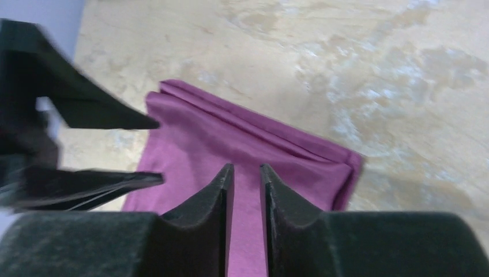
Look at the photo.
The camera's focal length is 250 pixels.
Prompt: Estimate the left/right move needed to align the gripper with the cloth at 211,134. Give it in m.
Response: Looks like 0.038 m left.

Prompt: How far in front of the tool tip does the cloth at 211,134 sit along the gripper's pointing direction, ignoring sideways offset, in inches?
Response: 3.5 in more.

